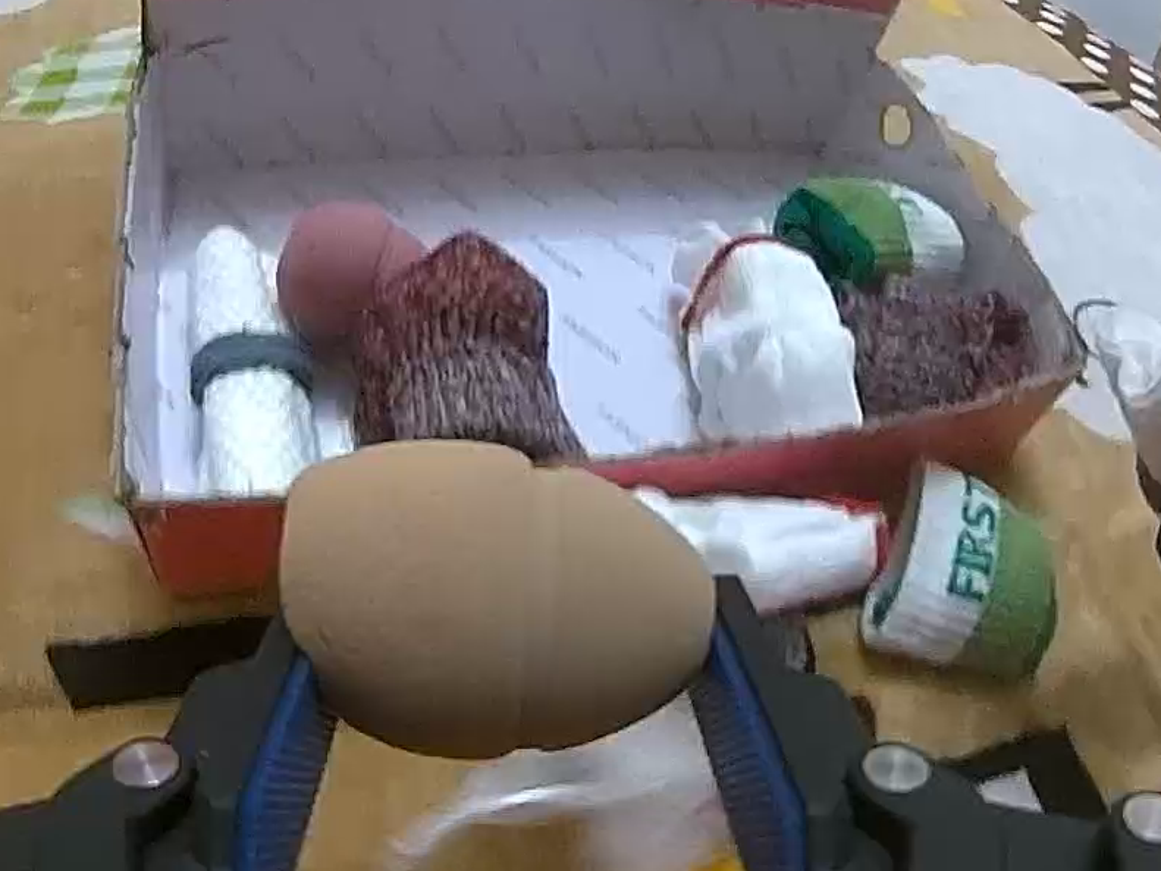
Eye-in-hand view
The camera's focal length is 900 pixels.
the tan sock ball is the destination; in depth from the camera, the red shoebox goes closer
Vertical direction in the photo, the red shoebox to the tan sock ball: down.
